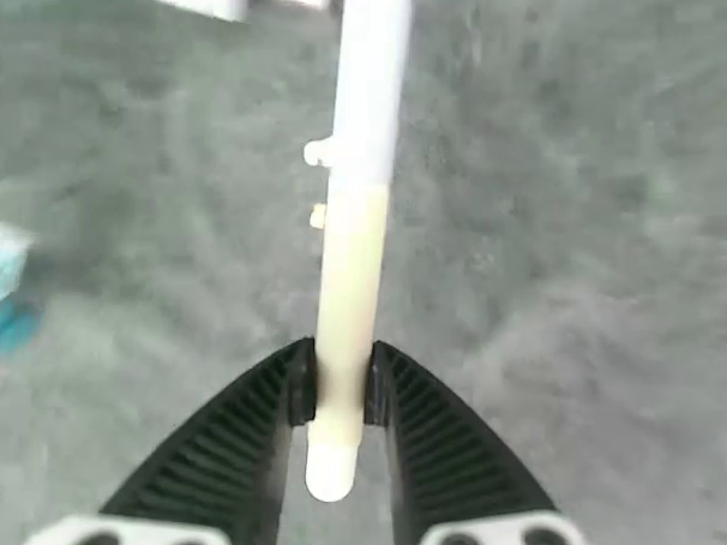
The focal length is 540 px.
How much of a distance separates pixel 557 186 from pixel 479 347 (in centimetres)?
5.8

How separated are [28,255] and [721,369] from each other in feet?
0.75

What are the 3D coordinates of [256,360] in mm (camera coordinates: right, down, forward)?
(-37, 30, 186)

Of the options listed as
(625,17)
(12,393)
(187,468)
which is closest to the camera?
(187,468)

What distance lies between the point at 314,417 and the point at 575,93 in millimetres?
110

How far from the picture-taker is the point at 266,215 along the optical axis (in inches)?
6.53

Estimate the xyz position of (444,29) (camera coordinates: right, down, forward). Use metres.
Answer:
(0.021, -0.064, 0.143)

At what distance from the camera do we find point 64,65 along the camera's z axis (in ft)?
0.49

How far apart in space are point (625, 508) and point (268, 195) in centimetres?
17.4

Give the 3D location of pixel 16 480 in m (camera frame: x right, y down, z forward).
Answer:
(-0.133, 0.080, 0.210)

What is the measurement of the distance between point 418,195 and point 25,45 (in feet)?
0.38

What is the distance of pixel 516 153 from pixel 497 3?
39 millimetres

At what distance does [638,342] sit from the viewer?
177 millimetres

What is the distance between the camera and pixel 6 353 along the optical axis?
189 mm

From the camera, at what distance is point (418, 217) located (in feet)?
0.54

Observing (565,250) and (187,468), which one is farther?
(565,250)

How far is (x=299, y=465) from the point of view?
20.1 centimetres

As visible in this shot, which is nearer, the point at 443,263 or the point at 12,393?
the point at 443,263

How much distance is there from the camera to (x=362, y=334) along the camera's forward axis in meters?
0.12

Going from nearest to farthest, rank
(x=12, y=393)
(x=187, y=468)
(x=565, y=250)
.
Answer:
(x=187, y=468), (x=565, y=250), (x=12, y=393)

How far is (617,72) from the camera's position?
0.14 meters

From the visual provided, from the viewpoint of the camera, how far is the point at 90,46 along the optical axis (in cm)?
14.9

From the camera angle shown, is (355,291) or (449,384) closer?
(355,291)
